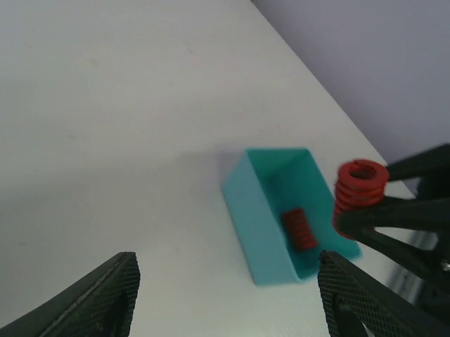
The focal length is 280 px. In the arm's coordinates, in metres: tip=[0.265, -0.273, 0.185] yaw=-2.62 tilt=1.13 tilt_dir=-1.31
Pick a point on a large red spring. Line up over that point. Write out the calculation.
Large red spring: at (363, 178)
Spot straight below the gripper: (122, 324)
Error right in the picture ≈ 0.104 m
Error up in the picture ≈ 0.072 m
Picture right, in the arm's axes = (cos(yaw), sin(yaw)) = (cos(-2.62), sin(-2.62)) = (-0.867, -0.498)
Picture up, in the arm's axes = (-sin(yaw), cos(yaw)) = (0.498, -0.867)
Move = error right · picture right + error up · picture up = 0.104 · (-0.867, -0.498) + 0.072 · (0.498, -0.867) = (-0.054, -0.114) m
New position = tip + move = (0.265, -0.273) + (-0.054, -0.114) = (0.211, -0.387) m
Distance to move = √((-0.054)² + (-0.114)²) = 0.126 m
Lined up to begin with (within 0.02 m)? 0.126 ≥ 0.02, so no
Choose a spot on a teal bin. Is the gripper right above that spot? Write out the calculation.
Teal bin: at (272, 182)
Spot straight below the gripper: (122, 324)
Error right in the picture ≈ 0.168 m
Error up in the picture ≈ 0.185 m
Picture right, in the arm's axes = (cos(yaw), sin(yaw)) = (cos(-2.62), sin(-2.62)) = (-0.867, -0.498)
Picture up, in the arm's axes = (-sin(yaw), cos(yaw)) = (0.498, -0.867)
Move = error right · picture right + error up · picture up = 0.168 · (-0.867, -0.498) + 0.185 · (0.498, -0.867) = (-0.054, -0.244) m
New position = tip + move = (0.265, -0.273) + (-0.054, -0.244) = (0.211, -0.517) m
Distance to move = √((-0.054)² + (-0.244)²) = 0.250 m
Lined up (within 0.02 m)? 0.250 ≥ 0.02, so no
